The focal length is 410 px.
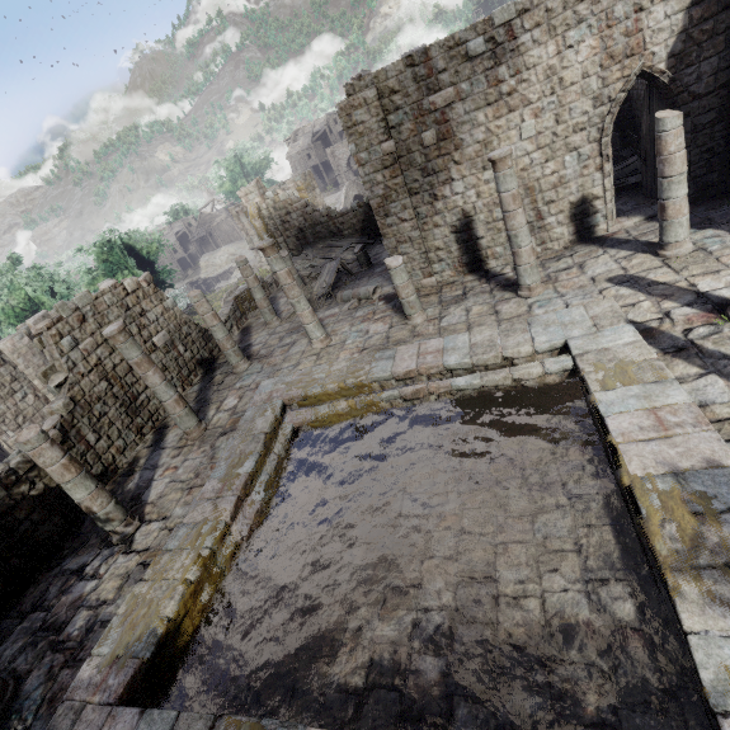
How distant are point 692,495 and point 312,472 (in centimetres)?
690

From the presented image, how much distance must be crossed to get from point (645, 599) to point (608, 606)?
43 cm

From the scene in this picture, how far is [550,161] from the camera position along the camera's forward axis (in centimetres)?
1229

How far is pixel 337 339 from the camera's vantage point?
14.2 meters

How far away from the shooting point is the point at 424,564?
6.54 meters

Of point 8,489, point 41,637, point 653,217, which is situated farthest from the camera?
point 653,217

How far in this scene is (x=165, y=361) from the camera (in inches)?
602

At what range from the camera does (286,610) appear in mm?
6884

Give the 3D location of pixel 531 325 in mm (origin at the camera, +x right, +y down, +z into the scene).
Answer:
(3969, -953, 9779)

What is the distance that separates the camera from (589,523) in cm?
606

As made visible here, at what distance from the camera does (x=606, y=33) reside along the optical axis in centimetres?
1046

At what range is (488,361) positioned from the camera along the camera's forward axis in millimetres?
9608

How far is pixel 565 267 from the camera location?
12.3 meters

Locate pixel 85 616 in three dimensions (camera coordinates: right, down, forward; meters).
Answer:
(-5.67, 5.09, 8.21)

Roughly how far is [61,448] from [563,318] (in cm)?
1163

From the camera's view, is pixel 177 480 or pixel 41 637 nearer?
pixel 41 637

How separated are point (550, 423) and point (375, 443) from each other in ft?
12.2

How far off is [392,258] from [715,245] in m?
8.04

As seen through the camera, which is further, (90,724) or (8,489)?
(8,489)

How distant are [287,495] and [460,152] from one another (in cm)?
1113

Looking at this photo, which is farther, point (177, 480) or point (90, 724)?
point (177, 480)

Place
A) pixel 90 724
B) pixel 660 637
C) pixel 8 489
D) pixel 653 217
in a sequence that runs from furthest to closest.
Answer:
pixel 653 217
pixel 8 489
pixel 90 724
pixel 660 637

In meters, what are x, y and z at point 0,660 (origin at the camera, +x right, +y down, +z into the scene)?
(-7.36, 5.96, 8.15)
